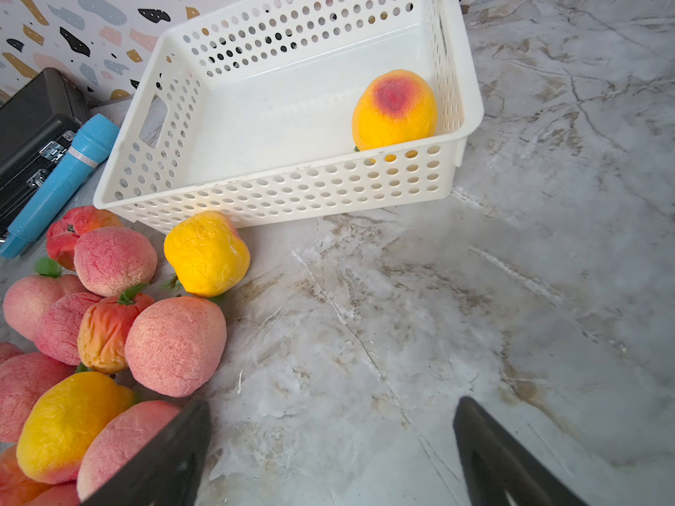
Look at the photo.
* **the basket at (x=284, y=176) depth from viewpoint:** 20.9 cm
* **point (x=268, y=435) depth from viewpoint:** 22.3 cm
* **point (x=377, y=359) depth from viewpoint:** 22.1 cm
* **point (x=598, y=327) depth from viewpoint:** 18.9 cm
